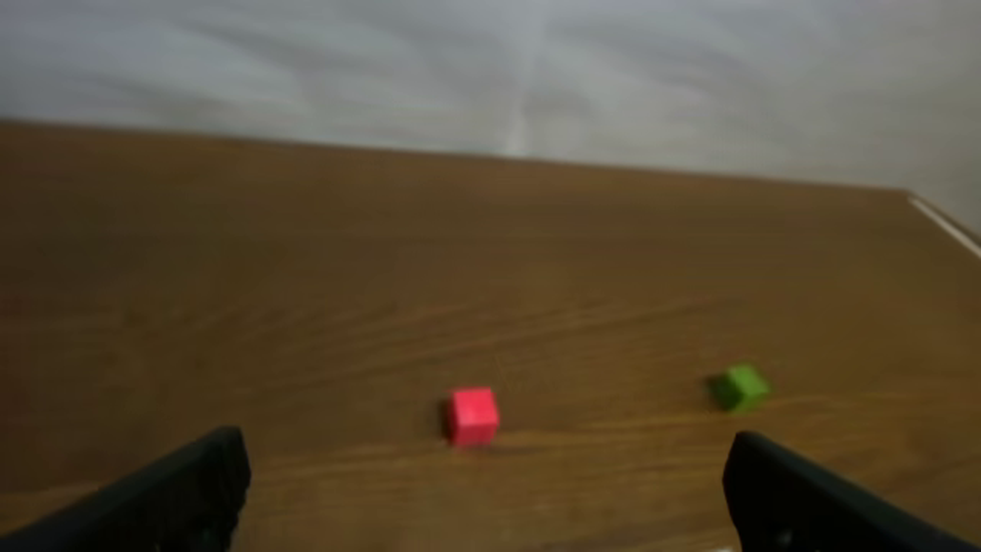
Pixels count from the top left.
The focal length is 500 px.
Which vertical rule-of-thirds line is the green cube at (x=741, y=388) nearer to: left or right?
right
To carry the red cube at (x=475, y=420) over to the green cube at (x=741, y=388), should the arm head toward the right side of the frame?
yes
